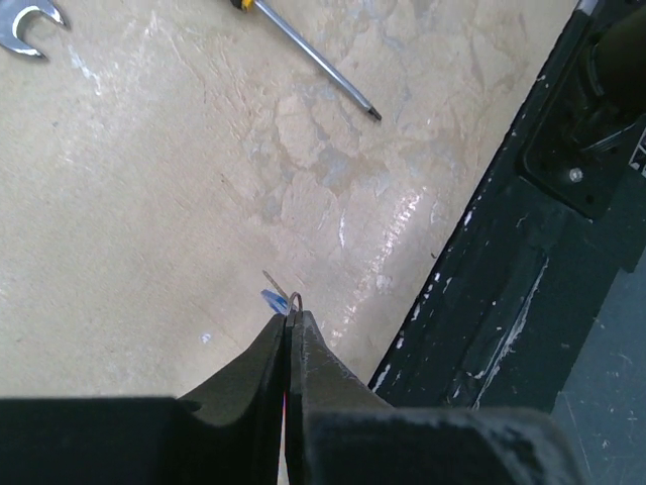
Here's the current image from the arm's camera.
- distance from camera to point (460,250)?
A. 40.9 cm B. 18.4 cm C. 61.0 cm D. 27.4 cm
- D.
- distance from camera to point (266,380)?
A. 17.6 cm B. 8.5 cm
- B.
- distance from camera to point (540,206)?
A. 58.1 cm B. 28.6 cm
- B.
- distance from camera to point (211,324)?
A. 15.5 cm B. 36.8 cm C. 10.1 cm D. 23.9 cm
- D.
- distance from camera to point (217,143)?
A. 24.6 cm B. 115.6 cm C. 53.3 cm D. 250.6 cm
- A.
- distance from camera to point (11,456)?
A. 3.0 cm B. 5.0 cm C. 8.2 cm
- A.
